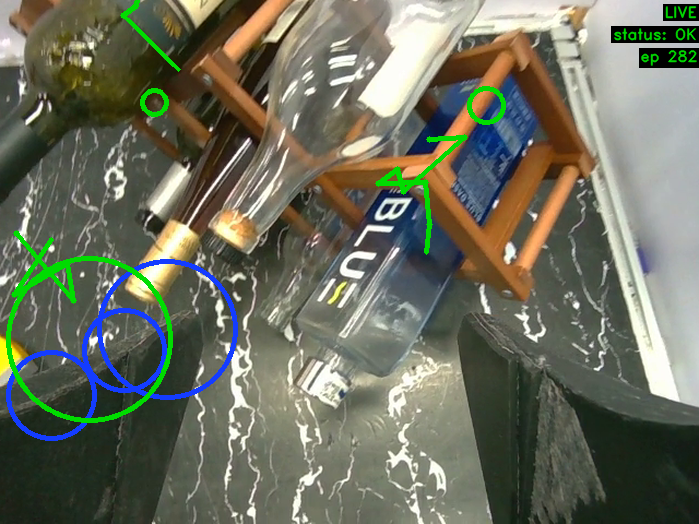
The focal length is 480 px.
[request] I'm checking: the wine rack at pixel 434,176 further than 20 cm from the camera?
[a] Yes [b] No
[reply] a
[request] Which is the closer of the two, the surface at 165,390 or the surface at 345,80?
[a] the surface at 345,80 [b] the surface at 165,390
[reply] b
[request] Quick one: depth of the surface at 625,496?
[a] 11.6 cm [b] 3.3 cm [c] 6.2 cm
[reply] c
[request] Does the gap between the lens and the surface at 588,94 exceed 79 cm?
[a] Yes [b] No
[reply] b
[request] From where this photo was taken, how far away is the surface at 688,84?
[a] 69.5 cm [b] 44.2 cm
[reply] b
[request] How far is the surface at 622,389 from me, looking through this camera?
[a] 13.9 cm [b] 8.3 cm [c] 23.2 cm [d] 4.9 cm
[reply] b
